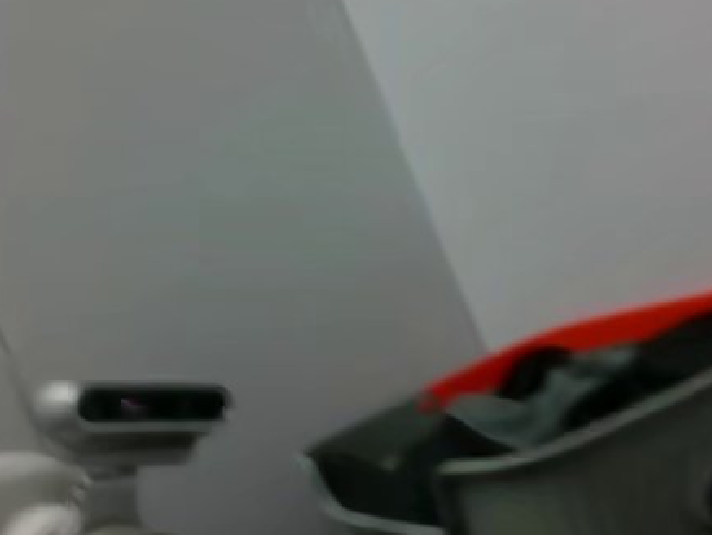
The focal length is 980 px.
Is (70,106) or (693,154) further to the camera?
(70,106)

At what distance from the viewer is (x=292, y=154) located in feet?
2.927

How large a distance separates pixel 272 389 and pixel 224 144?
220 mm

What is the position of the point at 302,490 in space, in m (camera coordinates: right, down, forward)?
(-0.046, 0.189, 0.834)

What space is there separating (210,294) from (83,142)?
166mm

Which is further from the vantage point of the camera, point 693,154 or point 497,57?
point 497,57

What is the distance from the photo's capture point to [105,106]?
0.836 meters

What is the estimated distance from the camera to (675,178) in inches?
26.01

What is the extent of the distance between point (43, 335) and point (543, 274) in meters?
0.407

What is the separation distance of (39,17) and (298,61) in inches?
9.09

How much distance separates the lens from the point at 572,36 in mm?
712

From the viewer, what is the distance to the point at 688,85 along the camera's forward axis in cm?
64.0

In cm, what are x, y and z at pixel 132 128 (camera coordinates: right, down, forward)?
(-19.1, -12.0, 84.1)

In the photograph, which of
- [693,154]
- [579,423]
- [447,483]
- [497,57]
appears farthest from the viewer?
[497,57]

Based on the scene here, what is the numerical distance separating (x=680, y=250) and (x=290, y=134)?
37.2 centimetres

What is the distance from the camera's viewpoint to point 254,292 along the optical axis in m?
0.851

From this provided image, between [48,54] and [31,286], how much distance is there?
199mm

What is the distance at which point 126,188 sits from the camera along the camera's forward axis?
82.7 centimetres

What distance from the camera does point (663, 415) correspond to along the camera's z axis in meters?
0.415

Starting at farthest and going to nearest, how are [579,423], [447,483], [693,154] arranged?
1. [693,154]
2. [579,423]
3. [447,483]

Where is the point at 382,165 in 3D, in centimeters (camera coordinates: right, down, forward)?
(2.4, -9.5, 92.4)

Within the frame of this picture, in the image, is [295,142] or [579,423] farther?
[295,142]

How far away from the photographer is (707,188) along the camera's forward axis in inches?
25.15
